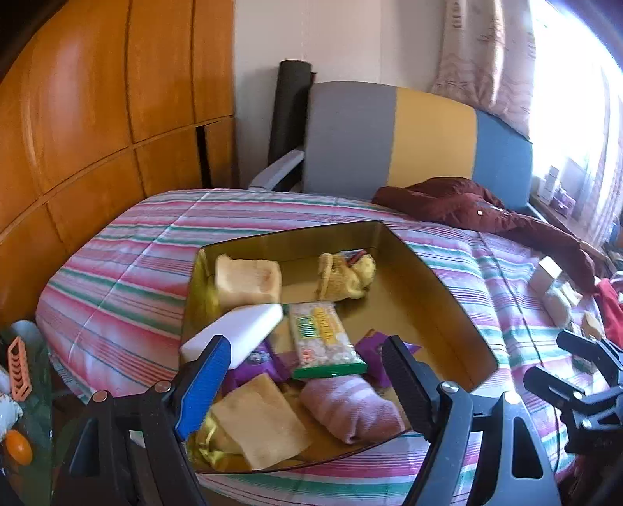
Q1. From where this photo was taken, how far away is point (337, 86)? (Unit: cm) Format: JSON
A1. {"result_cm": 80.6}

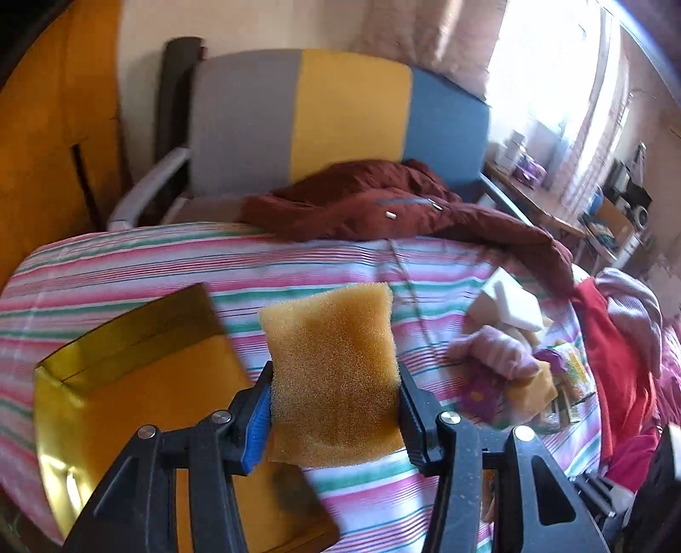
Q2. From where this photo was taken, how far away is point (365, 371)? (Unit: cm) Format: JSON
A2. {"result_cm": 10.4}

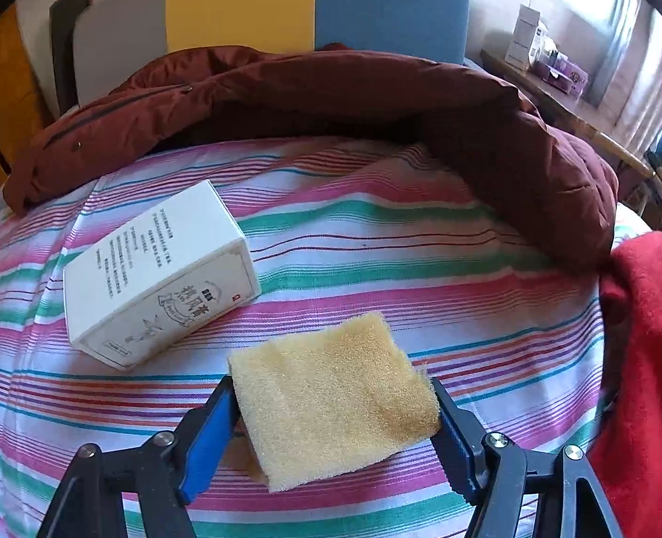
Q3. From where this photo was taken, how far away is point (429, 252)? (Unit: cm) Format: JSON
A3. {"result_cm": 17.8}

